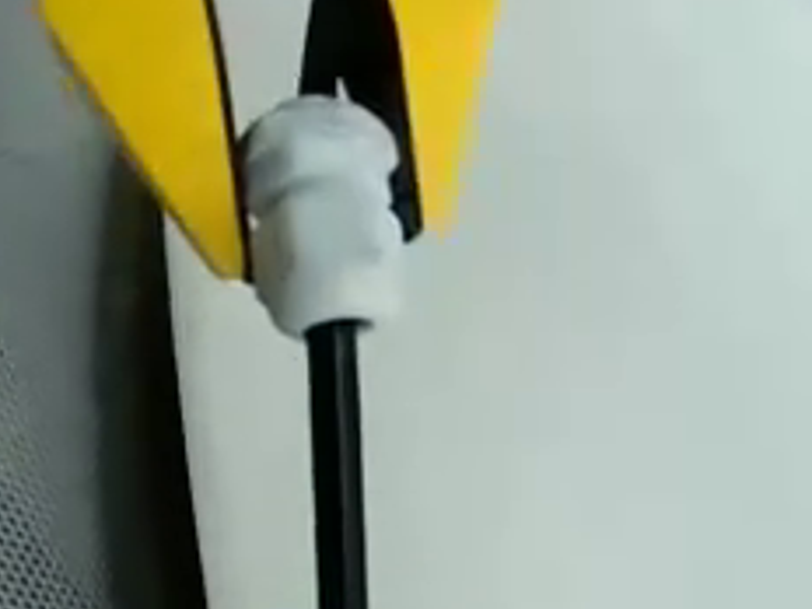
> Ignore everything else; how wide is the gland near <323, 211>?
~0.022 m
